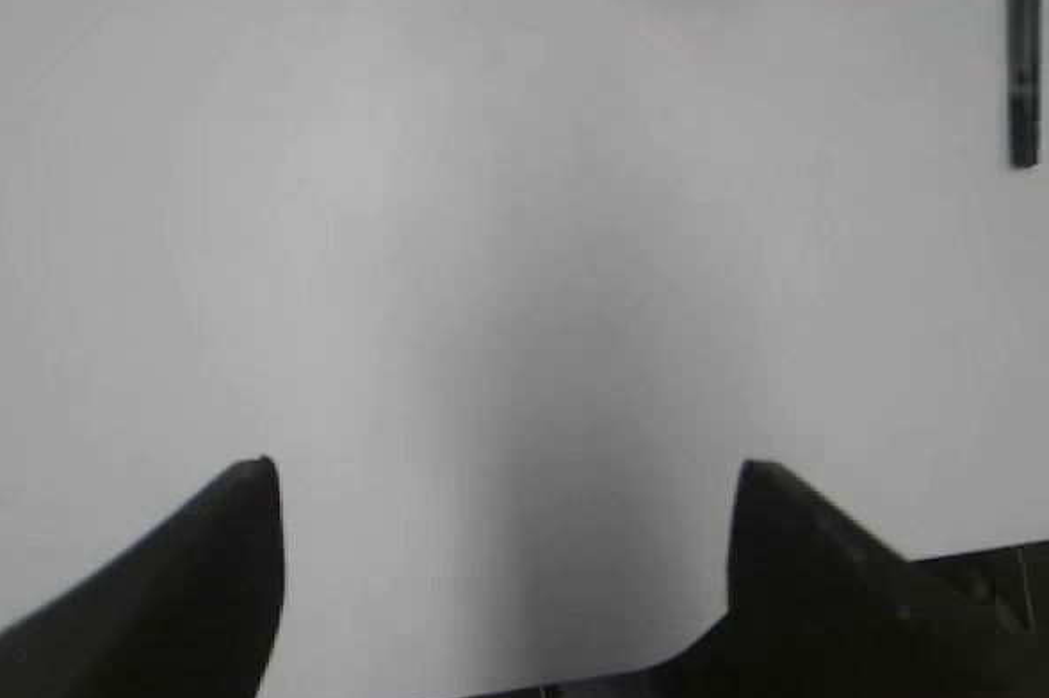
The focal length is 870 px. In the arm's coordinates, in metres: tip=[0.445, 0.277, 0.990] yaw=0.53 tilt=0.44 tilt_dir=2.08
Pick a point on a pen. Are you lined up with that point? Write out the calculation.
Pen: pixel (1021, 38)
Spot straight below the gripper: (486, 418)
Error right in the picture: about 0.203 m
Error up in the picture: about 0.147 m
Picture right, in the arm's axes = (cos(yaw), sin(yaw)) = (cos(0.53), sin(0.53)) = (0.863, 0.506)
Picture up, in the arm's axes = (-sin(yaw), cos(yaw)) = (-0.506, 0.863)
Move = error right * picture right + error up * picture up = 0.203 * (0.863, 0.506) + 0.147 * (-0.506, 0.863) = (0.101, 0.230) m
New position = tip + move = (0.445, 0.277) + (0.101, 0.230) = (0.546, 0.507) m
Distance to move = sqrt(0.101^2 + 0.230^2) = 0.251 m
Lined up (within 0.02 m)? 0.251 >= 0.02, so no
